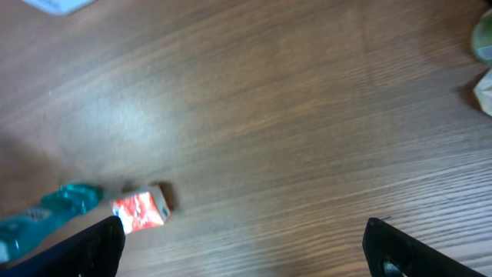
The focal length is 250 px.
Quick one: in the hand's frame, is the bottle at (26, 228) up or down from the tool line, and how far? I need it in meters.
down 0.148
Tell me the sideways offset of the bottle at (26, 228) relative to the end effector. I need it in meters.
left 0.259
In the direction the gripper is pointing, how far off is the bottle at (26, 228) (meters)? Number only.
0.149
